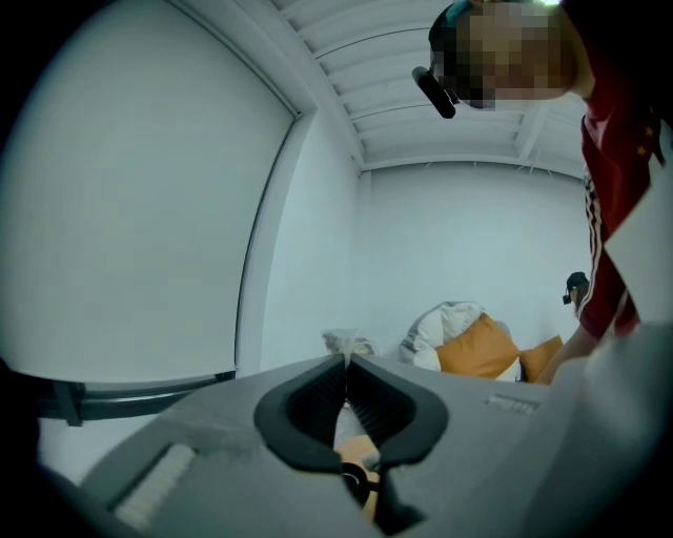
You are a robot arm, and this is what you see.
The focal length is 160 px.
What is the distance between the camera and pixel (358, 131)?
Approximately 141.8 centimetres.

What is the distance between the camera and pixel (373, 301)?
Approximately 149.4 centimetres.

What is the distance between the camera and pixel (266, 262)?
Approximately 75.9 centimetres.

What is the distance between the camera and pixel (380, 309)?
Approximately 145.3 centimetres.

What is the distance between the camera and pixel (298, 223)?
Approximately 89.4 centimetres.

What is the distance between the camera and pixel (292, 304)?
Approximately 87.8 centimetres.

